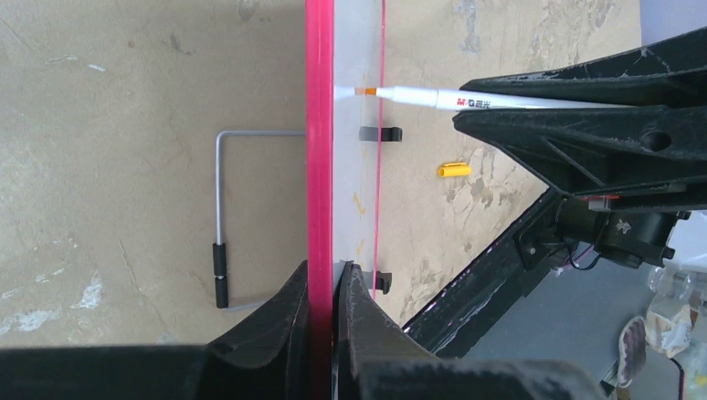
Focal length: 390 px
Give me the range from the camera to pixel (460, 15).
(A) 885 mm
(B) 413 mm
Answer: (B) 413 mm
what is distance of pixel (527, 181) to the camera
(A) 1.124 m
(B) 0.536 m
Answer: (B) 0.536 m
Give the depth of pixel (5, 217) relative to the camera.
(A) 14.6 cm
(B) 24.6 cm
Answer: (B) 24.6 cm
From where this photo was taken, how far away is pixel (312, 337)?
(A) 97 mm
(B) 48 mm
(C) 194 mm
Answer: (A) 97 mm
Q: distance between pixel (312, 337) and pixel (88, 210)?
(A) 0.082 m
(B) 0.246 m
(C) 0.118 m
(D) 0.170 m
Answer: (B) 0.246 m
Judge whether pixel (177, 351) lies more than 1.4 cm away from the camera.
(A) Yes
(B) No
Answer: (A) Yes
